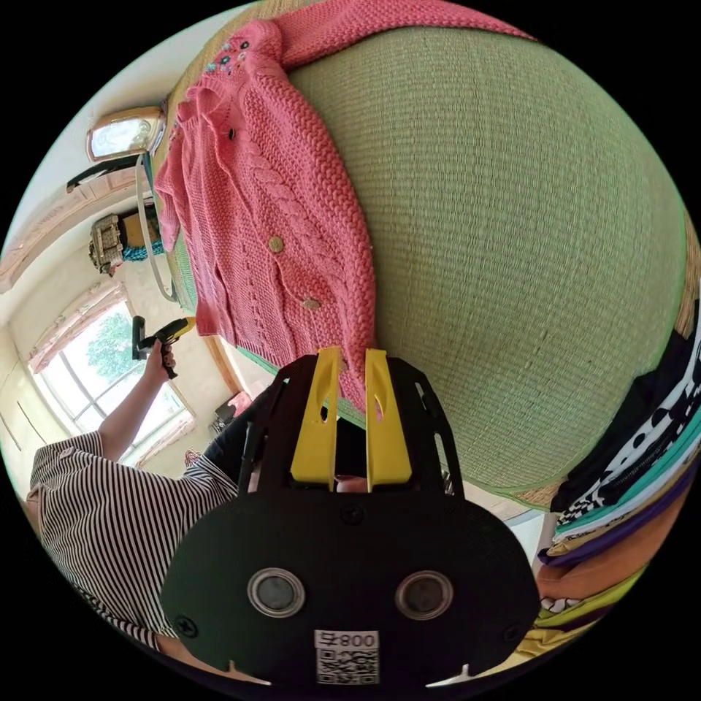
[request] Need the closer of pixel (475, 288) and pixel (226, 367) to the camera.
[reply] pixel (475, 288)
[request] Between pixel (326, 508) and pixel (474, 458), which is at greater depth?
[reply] pixel (474, 458)
[request] depth from camera for pixel (530, 416)
Use millimetres. Digits only.
[reply] 155
[request] Camera distance of pixel (516, 231)? Use millimetres. Digits only.
[reply] 100
